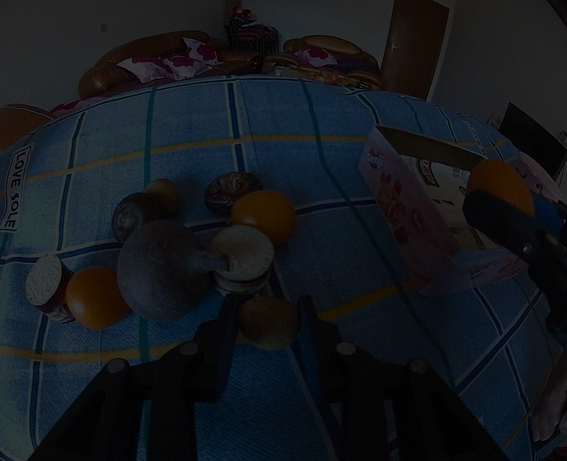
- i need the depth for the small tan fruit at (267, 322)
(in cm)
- 10.0 centimeters.
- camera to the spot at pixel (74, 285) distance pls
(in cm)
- 8.7 centimeters.
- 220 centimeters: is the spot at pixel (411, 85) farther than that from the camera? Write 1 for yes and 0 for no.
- 1
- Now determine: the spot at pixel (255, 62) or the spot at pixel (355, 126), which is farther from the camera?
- The spot at pixel (255, 62).
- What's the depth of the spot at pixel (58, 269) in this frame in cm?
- 9.1 centimeters.
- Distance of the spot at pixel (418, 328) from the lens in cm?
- 12.5 centimeters.
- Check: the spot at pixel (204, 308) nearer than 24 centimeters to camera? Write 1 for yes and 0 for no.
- 1
